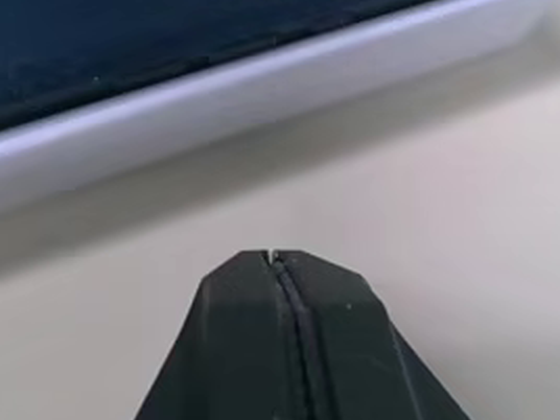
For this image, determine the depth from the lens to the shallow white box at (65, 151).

The range from the camera to the shallow white box at (65, 151) is 105 millimetres.

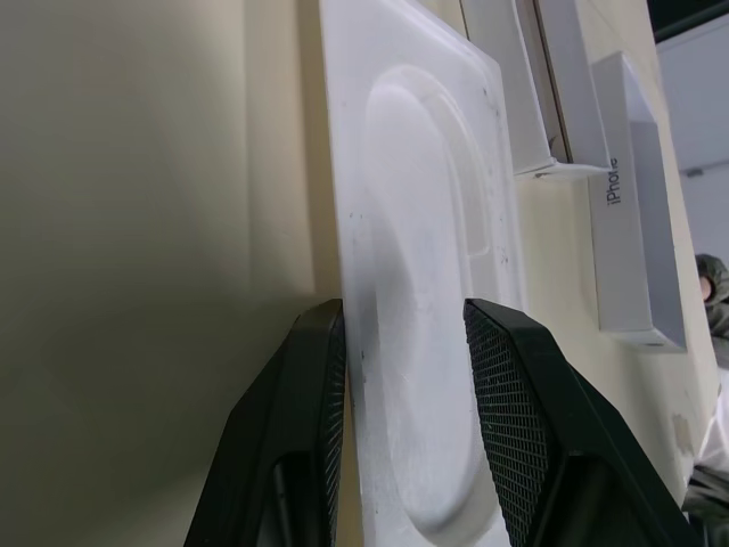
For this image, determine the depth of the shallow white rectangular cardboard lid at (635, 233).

The range from the camera to the shallow white rectangular cardboard lid at (635, 233) is 294 millimetres.

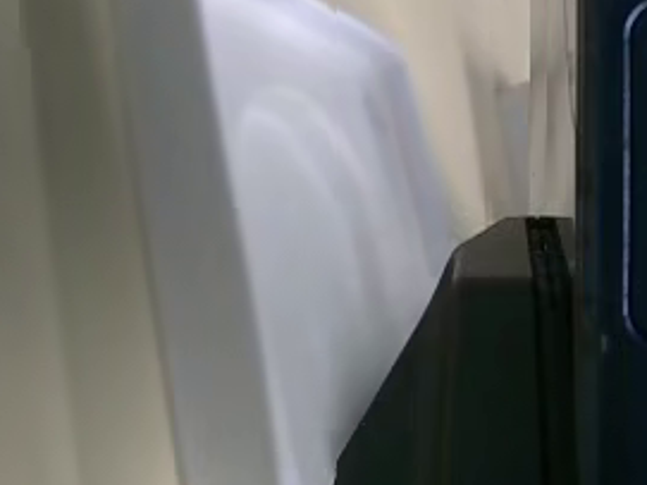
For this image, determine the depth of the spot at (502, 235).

The range from the camera to the spot at (502, 235) is 85 millimetres.

